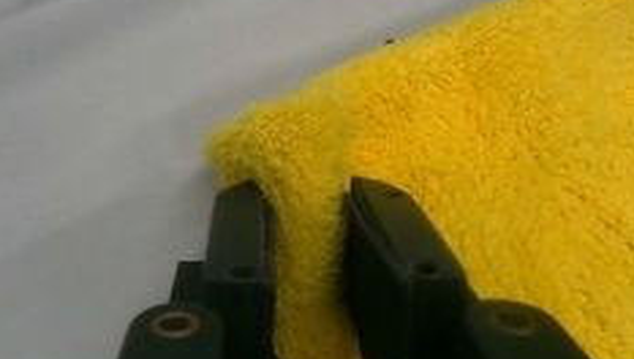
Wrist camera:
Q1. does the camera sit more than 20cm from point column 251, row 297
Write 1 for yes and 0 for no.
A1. 0

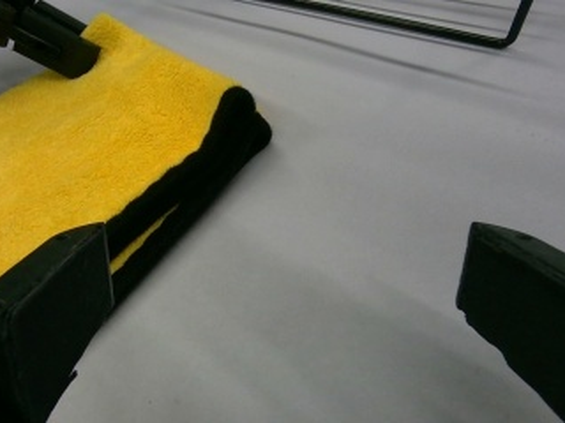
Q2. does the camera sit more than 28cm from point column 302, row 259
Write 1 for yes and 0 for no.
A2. 0

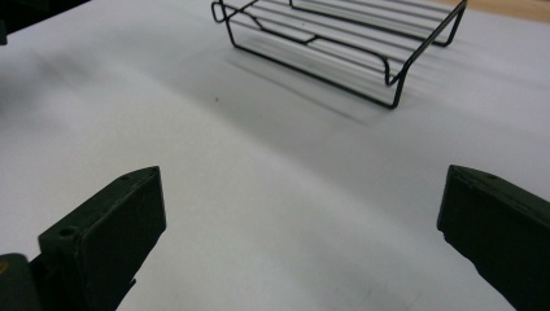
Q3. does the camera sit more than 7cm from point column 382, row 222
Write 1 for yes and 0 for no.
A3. 1

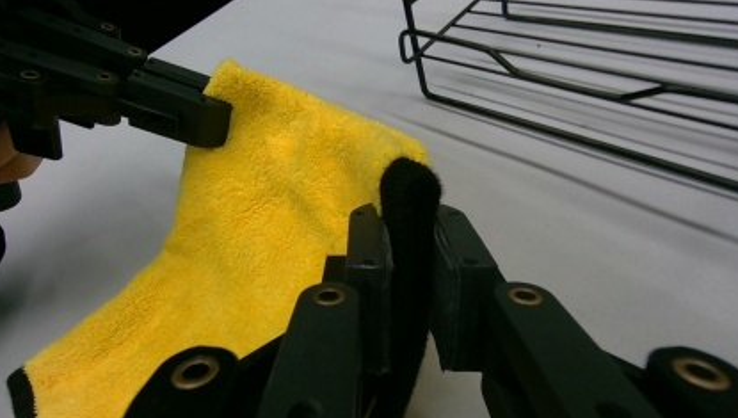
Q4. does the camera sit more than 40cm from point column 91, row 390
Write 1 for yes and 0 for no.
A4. 0

